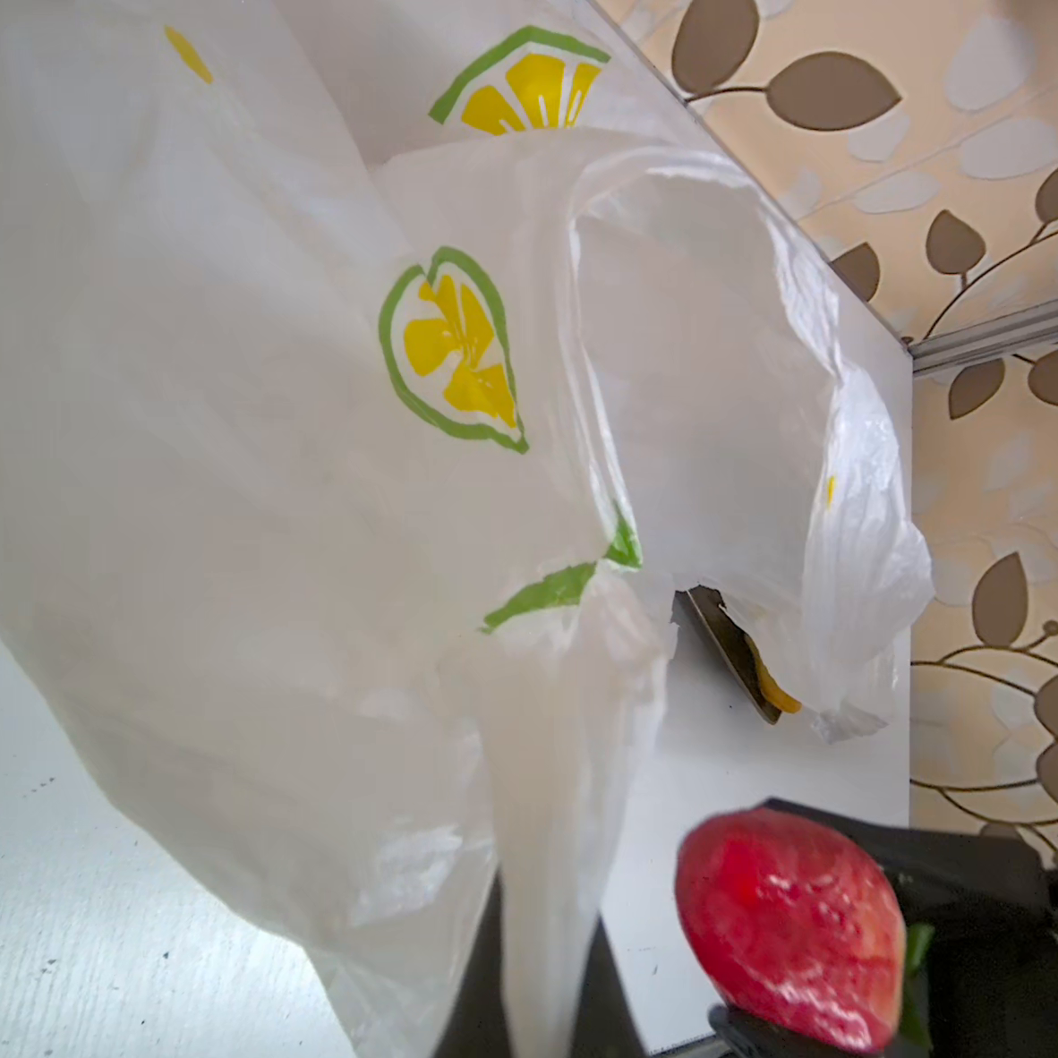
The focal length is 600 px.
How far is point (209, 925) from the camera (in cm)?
25.7
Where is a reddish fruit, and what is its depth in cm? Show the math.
Pixel: (789, 911)
Edge pixels: (676, 880), (903, 962)
Apparent size = sqrt((903 - 676)**2 + (962 - 880)**2) = 241 px
Actual size ~ 6.1 cm
Distance from the camera = focal length * actual size / apparent size = 600 * 6.1 / 241 = 15.2 cm
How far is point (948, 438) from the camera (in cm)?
82.3
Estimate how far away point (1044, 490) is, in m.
0.724
